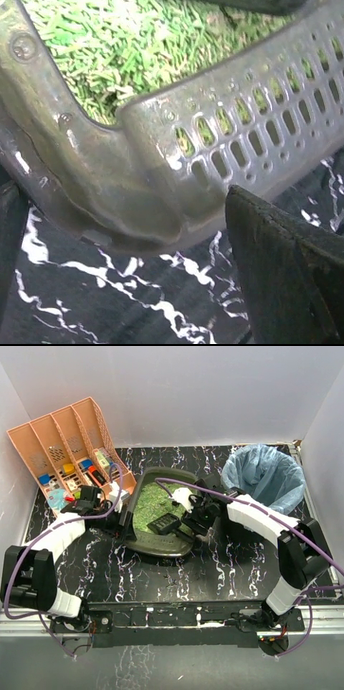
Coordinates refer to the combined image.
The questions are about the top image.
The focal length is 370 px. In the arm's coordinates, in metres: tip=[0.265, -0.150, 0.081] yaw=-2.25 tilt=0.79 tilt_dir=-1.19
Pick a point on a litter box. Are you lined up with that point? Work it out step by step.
Litter box: at (144, 185)
Going straight down, the gripper lands at: (123, 191)
Offset right in the picture ~ 0.003 m
Offset up in the picture ~ 0.006 m
Picture right, in the arm's axes = (cos(yaw), sin(yaw)) = (cos(-2.25), sin(-2.25)) = (-0.628, -0.778)
Picture up, in the arm's axes = (-sin(yaw), cos(yaw)) = (0.778, -0.628)
Move = offset right * picture right + offset up * picture up = 0.003 * (-0.628, -0.778) + 0.006 * (0.778, -0.628) = (0.003, -0.006) m
Goal = tip + move = (0.265, -0.150) + (0.003, -0.006) = (0.268, -0.156) m
Distance to move = sqrt(0.003**2 + (-0.006)**2) = 0.007 m
Lined up (within 0.02 m)? 0.007 < 0.02, so yes
